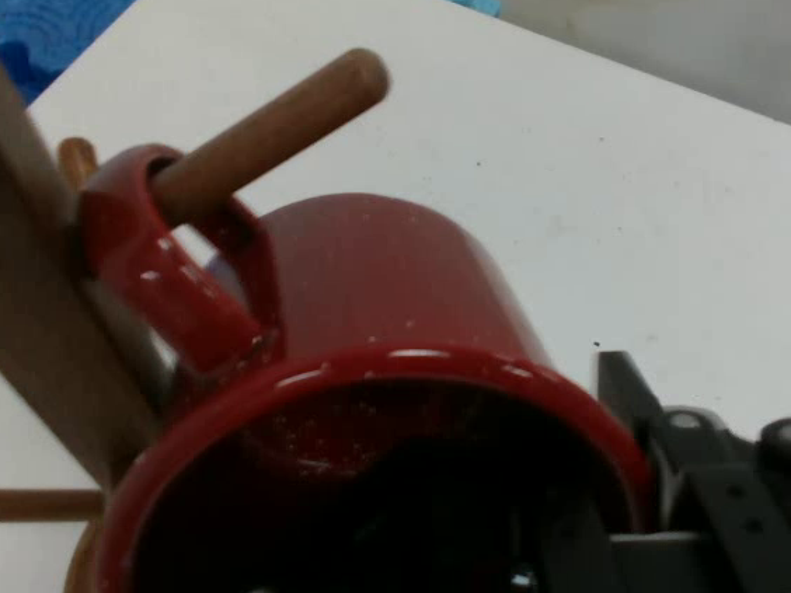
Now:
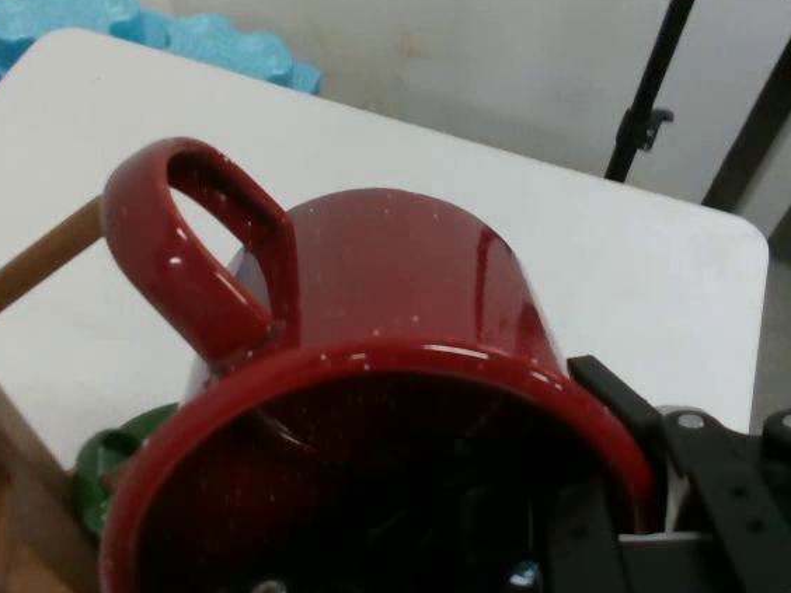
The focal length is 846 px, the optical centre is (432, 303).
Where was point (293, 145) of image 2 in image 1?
[478, 78]
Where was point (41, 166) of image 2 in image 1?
[196, 78]
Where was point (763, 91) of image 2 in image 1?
out of view
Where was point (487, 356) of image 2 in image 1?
moved
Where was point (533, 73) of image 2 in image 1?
[729, 29]
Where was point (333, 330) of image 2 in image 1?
moved
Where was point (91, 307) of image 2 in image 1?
hidden
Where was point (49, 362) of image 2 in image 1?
hidden
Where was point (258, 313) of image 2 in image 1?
moved
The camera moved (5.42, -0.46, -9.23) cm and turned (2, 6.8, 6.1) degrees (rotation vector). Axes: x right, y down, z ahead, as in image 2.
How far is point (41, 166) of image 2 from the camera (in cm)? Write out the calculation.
Match in image 1: (196, 78)
Lens distortion: small
Corrected for the turn = (196, 78) rotated by (-2, -6.8, -6.1) degrees = (64, 133)
Disparity in y = 133 − 166 = -33 px
Pixels from centre = 133 − 303 = -170 px
Depth = (focal length × move down − pixels from centre × move ahead) ÷ disparity = (846 × (-0.46) − (-170) × (-9.23)) ÷ (-33) = (-389.16 − 1569.1) ÷ (-33) = -1958.26 ÷ (-33) = 59.3 cm
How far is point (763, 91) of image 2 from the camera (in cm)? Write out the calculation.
Match in image 1: out of view, so can't triangulate
Depth ≈ 109.1 cm
